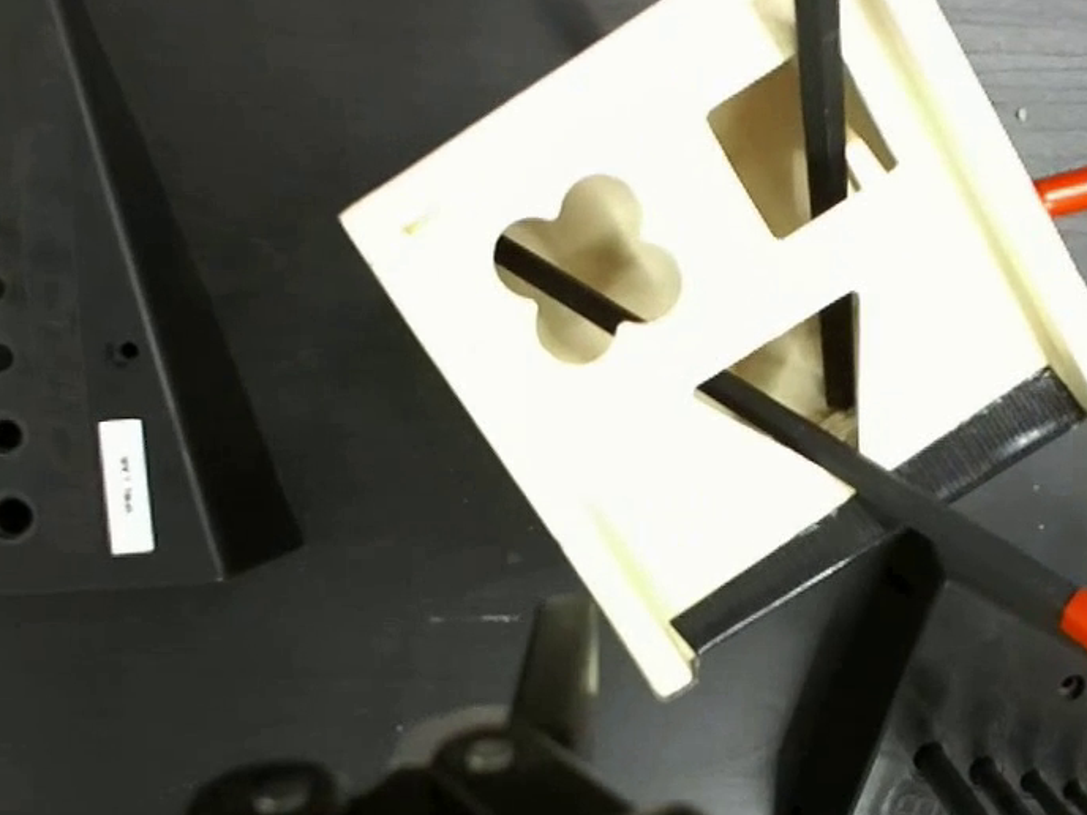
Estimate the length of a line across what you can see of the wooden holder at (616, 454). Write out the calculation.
Actual size: about 13.8 cm
Opposite edges: (493, 451), (1007, 135)
Apparent size = sqrt((1007 - 493)^2 + (451 - 135)^2) = 603 px
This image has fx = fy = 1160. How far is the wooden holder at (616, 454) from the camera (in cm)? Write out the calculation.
Distance = focal length * actual size / apparent size = 1160 * 13.8 / 603 = 26.5 cm
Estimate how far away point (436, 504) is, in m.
0.42
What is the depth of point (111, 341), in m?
0.36
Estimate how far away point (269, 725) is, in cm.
43.2
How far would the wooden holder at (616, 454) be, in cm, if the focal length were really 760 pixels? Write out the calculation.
Distance = focal length * actual size / apparent size = 760 * 13.8 / 603 = 17.4 cm
